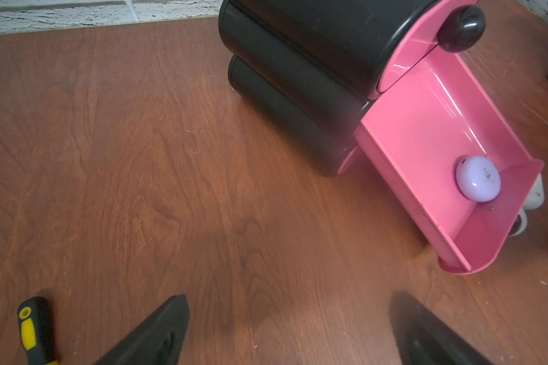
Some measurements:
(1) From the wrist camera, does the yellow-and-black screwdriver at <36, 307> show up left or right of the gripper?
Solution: From the hand's current position, the yellow-and-black screwdriver at <36, 307> is to the left.
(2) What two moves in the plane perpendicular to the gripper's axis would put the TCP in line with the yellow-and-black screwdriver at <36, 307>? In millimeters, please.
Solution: The in-plane displacement from the gripper axis to the yellow-and-black screwdriver at <36, 307> amounts to 222 millimeters left and 92 millimeters down.
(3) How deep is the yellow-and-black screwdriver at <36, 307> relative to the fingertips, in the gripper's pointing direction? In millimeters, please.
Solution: Projected onto the approach axis, the distance from the fingertips to the yellow-and-black screwdriver at <36, 307> comes to 57 millimeters.
